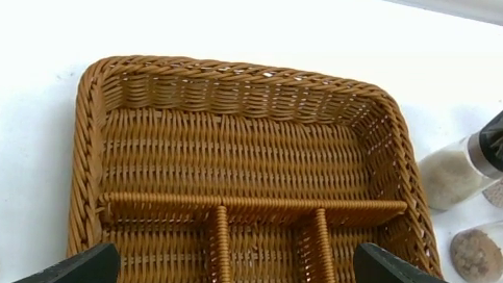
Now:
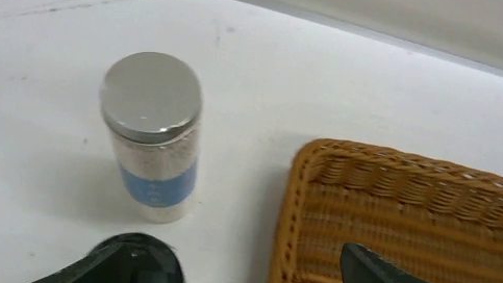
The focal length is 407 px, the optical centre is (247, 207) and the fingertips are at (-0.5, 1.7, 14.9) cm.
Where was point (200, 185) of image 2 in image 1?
out of view
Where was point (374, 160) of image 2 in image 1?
[170, 72]
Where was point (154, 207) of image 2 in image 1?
out of view
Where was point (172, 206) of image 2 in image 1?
out of view
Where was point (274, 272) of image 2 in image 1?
[74, 200]
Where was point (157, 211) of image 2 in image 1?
out of view
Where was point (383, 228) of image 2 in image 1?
[203, 142]
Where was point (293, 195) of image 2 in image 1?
[84, 119]
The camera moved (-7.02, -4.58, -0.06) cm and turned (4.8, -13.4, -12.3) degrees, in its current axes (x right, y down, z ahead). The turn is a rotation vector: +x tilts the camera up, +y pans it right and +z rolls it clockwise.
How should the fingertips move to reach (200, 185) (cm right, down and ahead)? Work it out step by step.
Match in image 1: out of view, so can't triangulate
Estimated depth ≈ 37.8 cm
Right of the camera = (x − centre x) × depth ÷ focal length = (200 − 247) × 37.8 ÷ 407 = -4.4 cm
Down from the camera = (y − centre y) × depth ÷ focal length = (185 − 207) × 37.8 ÷ 407 = -2.0 cm
From the fingertips = (right, down, depth) − fingertips = (-4.4, -2.0, 37.8) − (-0.5, 1.7, 14.9) = (-3.9, -3.7, 22.9) cm
Between the fingers? no
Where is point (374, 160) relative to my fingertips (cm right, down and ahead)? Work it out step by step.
Match in image 1: (170, 72)
Lens distortion: small
Without the rotation = (170, 72) rotated by (-4.8, 13.4, 12.3) degrees = (292, 107)
Parallax in x = 292 − 374 = -82 px
Pixels from centre = 292 − 247 = 45 px
Depth = (focal length × move right − pixels from centre × move ahead) ÷ parallax = (407 × (-7.02) − 45 × (-0.06)) ÷ (-82) = (-2857.14 − (-2.7)) ÷ (-82) = -2854.44 ÷ (-82) = 34.8 cm
Right of the camera = (x − centre x) × depth ÷ focal length = (374 − 247) × 34.8 ÷ 407 = 10.9 cm
Down from the camera = (y − centre y) × depth ÷ focal length = (160 − 207) × 34.8 ÷ 407 = -4.0 cm
From the fingertips = (right, down, depth) − fingertips = (10.9, -4.0, 34.8) − (-0.5, 1.7, 14.9) = (11.4, -5.7, 19.9) cm
Between the fingers? no
